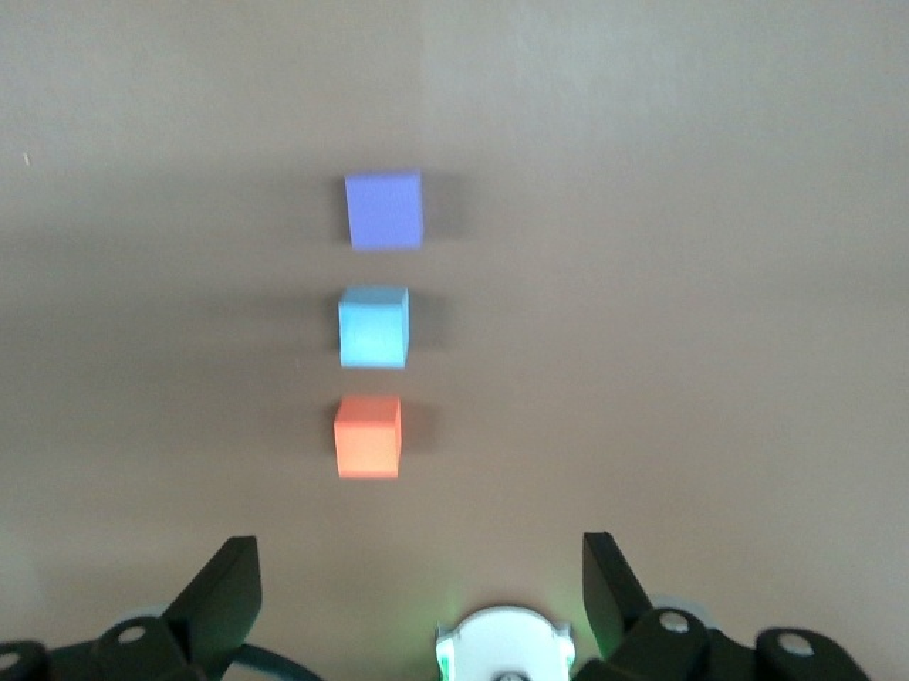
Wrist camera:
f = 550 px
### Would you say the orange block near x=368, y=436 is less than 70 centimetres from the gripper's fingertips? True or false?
true

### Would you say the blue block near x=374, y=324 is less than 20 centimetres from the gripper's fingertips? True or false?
false

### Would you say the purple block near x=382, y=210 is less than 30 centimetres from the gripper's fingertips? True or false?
false

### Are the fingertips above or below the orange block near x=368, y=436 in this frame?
below

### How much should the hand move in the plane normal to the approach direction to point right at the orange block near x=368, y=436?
7.6 centimetres left, 8.1 centimetres down

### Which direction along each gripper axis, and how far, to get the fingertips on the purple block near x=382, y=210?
5.1 centimetres left, 13.7 centimetres up, 32.7 centimetres forward

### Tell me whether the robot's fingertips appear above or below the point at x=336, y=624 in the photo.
above

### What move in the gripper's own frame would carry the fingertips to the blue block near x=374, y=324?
6.2 centimetres left, 3.7 centimetres up, 34.6 centimetres forward

